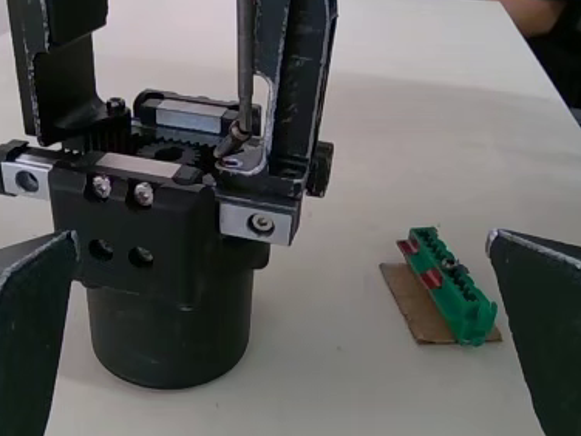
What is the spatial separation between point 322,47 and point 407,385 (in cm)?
10.2

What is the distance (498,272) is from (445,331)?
0.341 feet

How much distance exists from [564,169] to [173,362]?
0.234 metres

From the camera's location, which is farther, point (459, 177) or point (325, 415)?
point (459, 177)

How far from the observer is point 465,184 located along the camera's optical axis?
11.46 inches

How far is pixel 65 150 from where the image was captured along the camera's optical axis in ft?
0.497

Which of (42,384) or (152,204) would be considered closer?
(42,384)

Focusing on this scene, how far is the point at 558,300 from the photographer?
84 millimetres

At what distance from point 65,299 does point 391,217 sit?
186mm

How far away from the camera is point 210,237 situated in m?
0.138

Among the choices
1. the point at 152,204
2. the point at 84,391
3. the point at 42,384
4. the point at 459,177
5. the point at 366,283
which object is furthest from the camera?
the point at 459,177

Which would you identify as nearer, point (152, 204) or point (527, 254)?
point (527, 254)

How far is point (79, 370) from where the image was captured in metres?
0.171

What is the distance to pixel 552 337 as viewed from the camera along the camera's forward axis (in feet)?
0.280

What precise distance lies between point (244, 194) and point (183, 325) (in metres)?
0.041

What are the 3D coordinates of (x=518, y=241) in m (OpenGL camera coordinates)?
(0.034, -0.004, -0.095)

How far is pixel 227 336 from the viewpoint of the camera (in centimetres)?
16.8

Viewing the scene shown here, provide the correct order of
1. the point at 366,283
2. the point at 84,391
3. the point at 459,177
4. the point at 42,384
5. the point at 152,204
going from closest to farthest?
1. the point at 42,384
2. the point at 152,204
3. the point at 84,391
4. the point at 366,283
5. the point at 459,177

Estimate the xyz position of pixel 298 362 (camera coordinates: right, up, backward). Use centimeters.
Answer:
(0.2, -4.3, -18.3)

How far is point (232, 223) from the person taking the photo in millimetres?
139

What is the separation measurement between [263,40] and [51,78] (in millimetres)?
55

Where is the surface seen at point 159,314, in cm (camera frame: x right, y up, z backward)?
(-3.3, -2.4, -15.2)

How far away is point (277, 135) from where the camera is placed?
0.137 m
